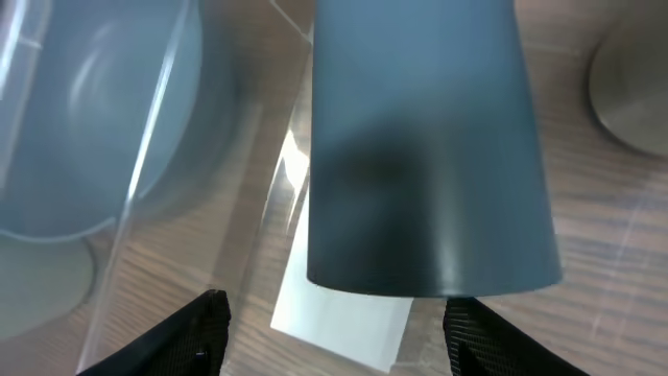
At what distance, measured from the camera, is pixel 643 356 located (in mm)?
156

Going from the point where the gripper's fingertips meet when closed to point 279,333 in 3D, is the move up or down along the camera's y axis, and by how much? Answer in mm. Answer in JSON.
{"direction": "down", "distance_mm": 51}

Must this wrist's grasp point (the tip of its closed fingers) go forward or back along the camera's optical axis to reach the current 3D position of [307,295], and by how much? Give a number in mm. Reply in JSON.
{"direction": "forward", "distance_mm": 98}

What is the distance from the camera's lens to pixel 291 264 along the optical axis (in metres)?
0.20

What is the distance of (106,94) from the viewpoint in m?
0.24

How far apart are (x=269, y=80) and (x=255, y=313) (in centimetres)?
14.1

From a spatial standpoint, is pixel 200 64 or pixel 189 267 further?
pixel 189 267

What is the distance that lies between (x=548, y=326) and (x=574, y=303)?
0.055 feet

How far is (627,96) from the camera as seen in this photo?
0.474 feet

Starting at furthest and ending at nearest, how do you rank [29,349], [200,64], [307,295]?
[29,349] > [307,295] > [200,64]

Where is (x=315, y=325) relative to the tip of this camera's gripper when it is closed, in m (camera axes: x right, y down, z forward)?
(-0.008, 0.043, 0.096)

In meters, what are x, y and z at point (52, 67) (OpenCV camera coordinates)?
(-0.186, -0.080, 0.224)

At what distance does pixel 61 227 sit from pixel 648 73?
27.7 centimetres

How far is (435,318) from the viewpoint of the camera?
0.18m

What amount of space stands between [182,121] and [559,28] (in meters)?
0.19

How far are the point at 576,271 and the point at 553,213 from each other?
29 mm

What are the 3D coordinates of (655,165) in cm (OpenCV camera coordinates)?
(15.4, -1.0, 15.9)

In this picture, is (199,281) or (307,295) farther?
(199,281)

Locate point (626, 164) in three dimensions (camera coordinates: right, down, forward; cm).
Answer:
(14.3, -1.1, 16.2)

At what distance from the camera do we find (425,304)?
178mm

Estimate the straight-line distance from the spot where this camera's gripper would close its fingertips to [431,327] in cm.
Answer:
10.4

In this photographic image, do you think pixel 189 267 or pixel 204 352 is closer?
pixel 204 352

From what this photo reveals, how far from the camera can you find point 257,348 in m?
0.20

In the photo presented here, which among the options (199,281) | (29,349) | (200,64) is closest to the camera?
(200,64)

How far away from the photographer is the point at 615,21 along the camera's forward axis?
0.17 metres

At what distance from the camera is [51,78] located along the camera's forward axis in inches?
8.87

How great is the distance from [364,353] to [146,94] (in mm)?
216
